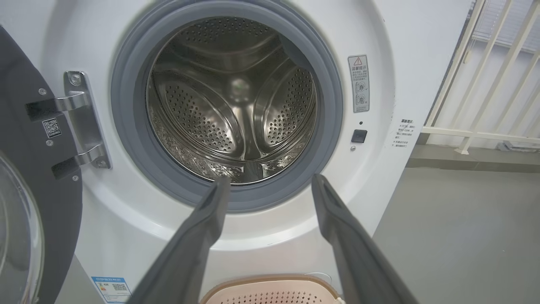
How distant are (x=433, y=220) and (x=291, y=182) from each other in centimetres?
82.5

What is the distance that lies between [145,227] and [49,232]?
13.5 cm

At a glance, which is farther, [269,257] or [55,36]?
[269,257]

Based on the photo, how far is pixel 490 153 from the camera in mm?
1344

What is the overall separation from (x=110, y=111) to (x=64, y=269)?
0.206m

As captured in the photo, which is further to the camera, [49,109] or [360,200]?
[360,200]

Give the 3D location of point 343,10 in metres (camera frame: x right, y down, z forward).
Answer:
(0.086, -0.161, 0.236)

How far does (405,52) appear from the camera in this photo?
253 mm

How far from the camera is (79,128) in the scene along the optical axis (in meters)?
0.247

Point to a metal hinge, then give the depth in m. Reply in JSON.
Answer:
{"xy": [82, 120], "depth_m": 0.247}

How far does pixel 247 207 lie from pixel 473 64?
1571 mm

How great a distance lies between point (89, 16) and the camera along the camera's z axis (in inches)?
8.28

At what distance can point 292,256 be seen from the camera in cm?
40.6

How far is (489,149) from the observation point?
4.567 ft

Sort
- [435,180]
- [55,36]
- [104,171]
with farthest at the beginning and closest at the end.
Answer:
1. [435,180]
2. [104,171]
3. [55,36]

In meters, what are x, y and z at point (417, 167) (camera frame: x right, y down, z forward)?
(0.882, 0.120, 1.214)

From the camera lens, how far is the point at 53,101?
21.1cm

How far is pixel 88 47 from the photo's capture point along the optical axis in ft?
0.736
